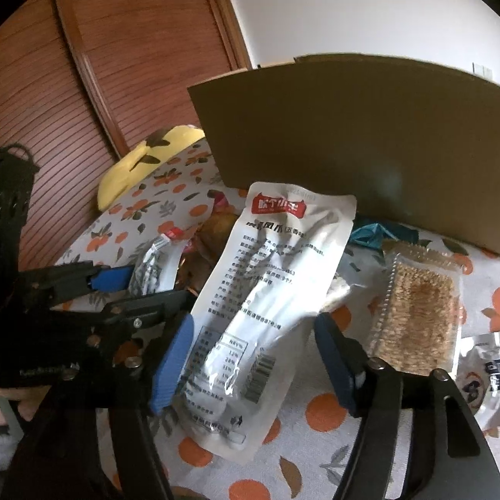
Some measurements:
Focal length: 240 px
Edge to edge, how wide is the white packet at (254,311)? Answer: ~2.5 inches
How far is the orange-print cloth at (305,433) located from the white packet at (254,311)? Answer: ~2.7 inches
please estimate depth for the orange-print cloth at (305,433) Answer: ~3.5 inches
